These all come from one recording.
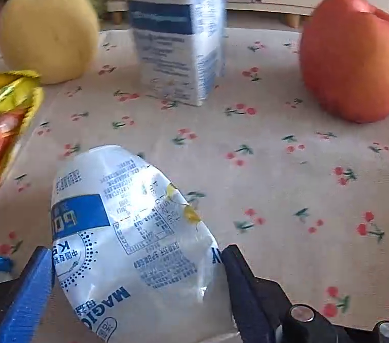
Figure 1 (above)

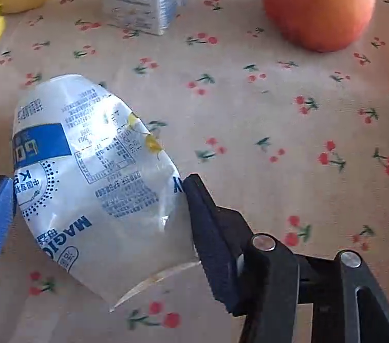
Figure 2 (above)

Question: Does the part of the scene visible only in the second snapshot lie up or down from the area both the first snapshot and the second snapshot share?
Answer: down

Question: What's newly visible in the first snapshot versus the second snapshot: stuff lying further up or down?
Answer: up

